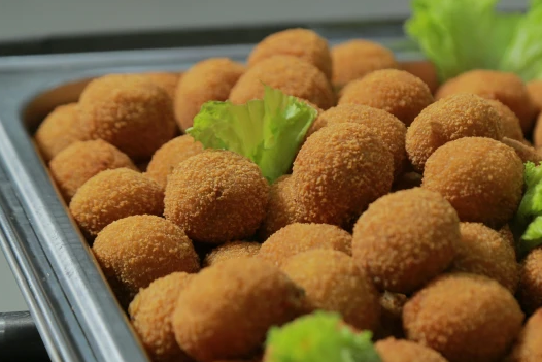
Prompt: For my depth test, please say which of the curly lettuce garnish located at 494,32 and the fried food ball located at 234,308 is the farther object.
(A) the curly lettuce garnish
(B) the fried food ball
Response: (A)

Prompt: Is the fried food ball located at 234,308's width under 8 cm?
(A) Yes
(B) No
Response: (A)

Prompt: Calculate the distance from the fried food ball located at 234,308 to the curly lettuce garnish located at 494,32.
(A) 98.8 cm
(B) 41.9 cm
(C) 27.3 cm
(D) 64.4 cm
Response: (C)

